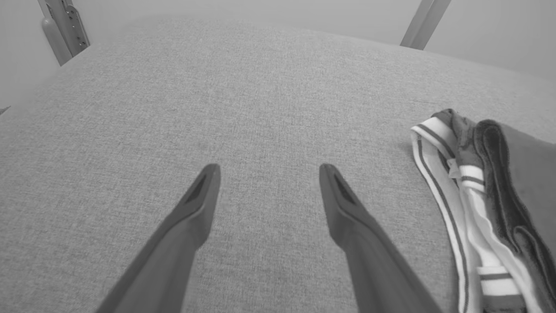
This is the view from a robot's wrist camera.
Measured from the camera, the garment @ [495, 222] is 16.8 cm away.
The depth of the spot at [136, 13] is 68.7 cm.
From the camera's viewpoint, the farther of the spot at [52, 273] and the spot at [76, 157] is the spot at [76, 157].
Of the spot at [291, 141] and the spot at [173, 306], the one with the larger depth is the spot at [291, 141].
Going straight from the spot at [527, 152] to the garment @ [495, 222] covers 6.8 cm.
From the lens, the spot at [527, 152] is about 19.0 cm away.
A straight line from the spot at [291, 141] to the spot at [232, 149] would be 5.2 cm long.
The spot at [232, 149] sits 20.3 cm from the camera.
